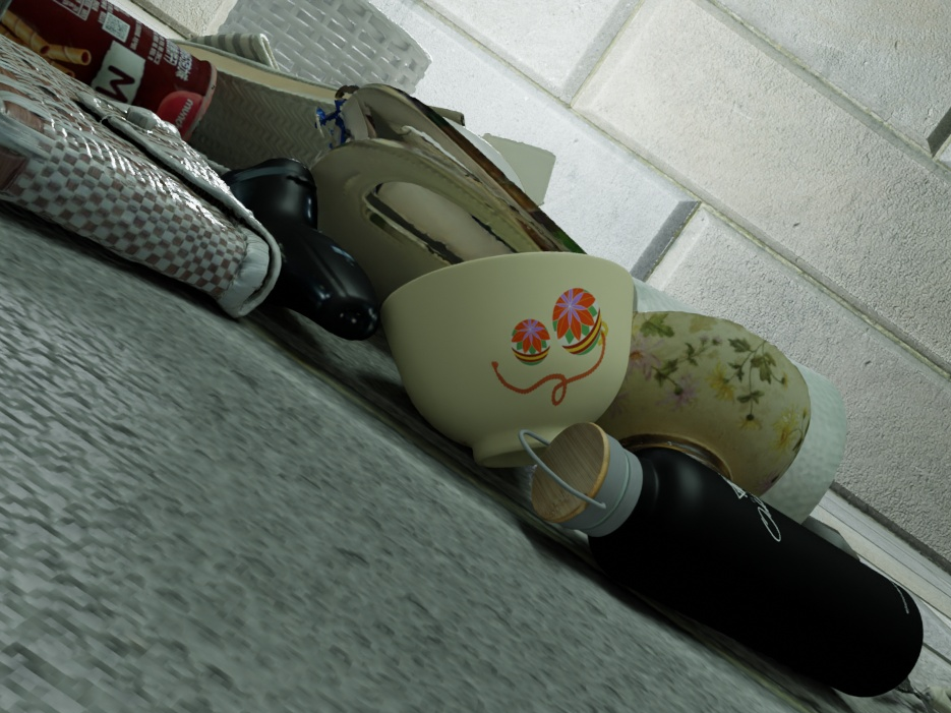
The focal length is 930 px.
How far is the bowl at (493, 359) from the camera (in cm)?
42.5
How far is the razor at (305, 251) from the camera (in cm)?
44.1
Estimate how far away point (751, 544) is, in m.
0.383
